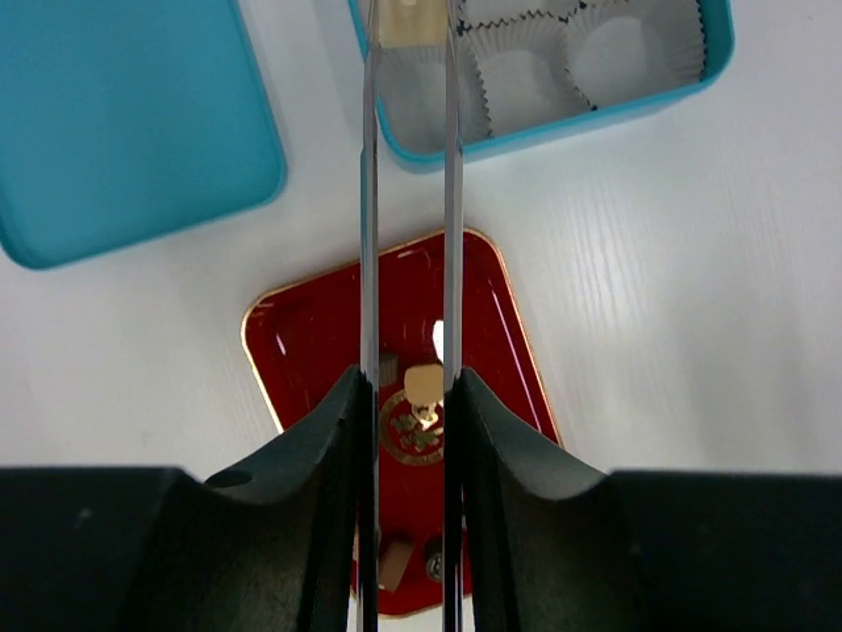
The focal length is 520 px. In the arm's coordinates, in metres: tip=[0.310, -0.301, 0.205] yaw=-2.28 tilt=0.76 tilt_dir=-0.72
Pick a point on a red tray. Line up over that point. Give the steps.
Red tray: pixel (303, 325)
Where the gripper would land: (411, 312)
Gap right in the picture ≈ -0.070 m
Gap up in the picture ≈ -0.010 m
Picture right, in the arm's axes = (cos(yaw), sin(yaw)) = (cos(-2.28), sin(-2.28)) = (-0.651, -0.759)
Picture up, in the arm's axes = (-sin(yaw), cos(yaw)) = (0.759, -0.651)
Move = gap right · picture right + gap up · picture up = -0.070 · (-0.651, -0.759) + (-0.010) · (0.759, -0.651) = (0.038, 0.060) m
Target = tip + move = (0.310, -0.301) + (0.038, 0.060) = (0.348, -0.241) m
Length of the move = √(0.038² + 0.060²) = 0.071 m
Lined up before the move (within 0.02 m)? 0.071 ≥ 0.02, so no
